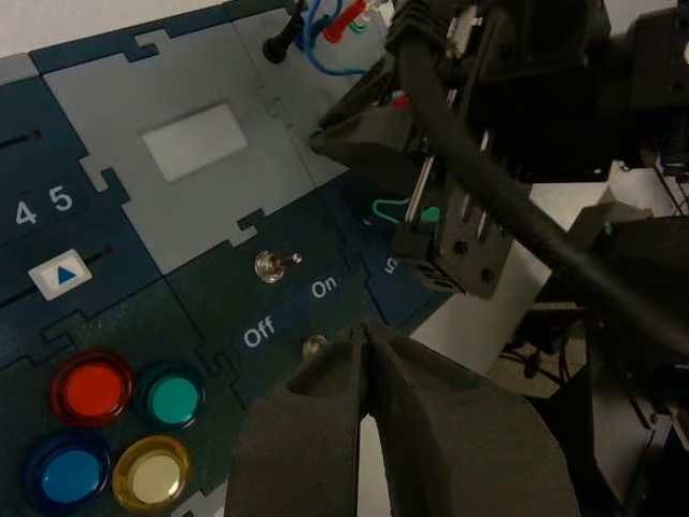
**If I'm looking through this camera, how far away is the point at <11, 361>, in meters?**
Roughly 0.179 meters.

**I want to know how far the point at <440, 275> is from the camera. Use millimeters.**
Approximately 166 millimeters.

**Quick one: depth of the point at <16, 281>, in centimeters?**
The camera is 18.2 centimeters from the point at <16, 281>.

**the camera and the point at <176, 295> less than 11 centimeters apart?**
No

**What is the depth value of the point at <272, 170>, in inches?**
About 10.0 inches from the camera.

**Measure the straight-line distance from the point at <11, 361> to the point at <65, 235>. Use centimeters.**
Close to 5.4 centimeters.

